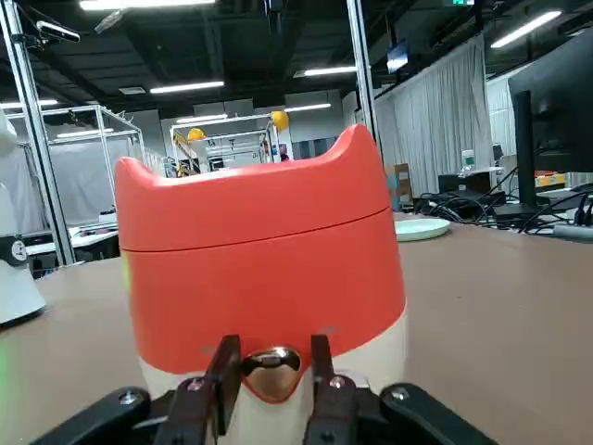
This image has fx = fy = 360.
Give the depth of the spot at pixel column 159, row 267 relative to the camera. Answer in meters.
~0.163 meters
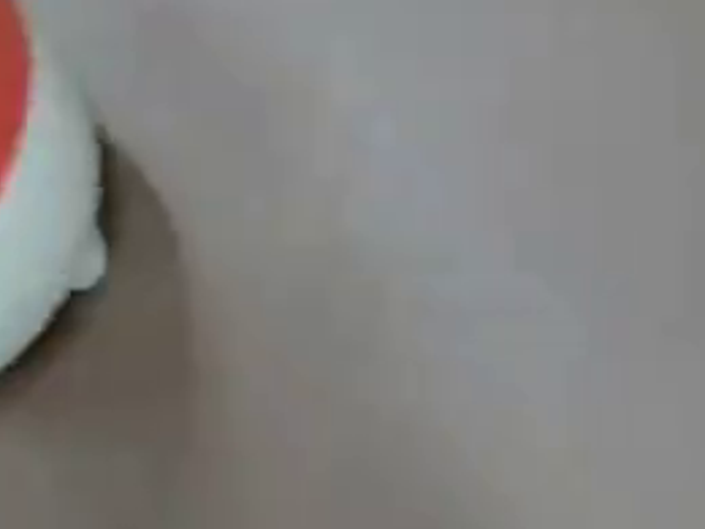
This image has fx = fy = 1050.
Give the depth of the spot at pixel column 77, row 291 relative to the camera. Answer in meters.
~0.396 meters
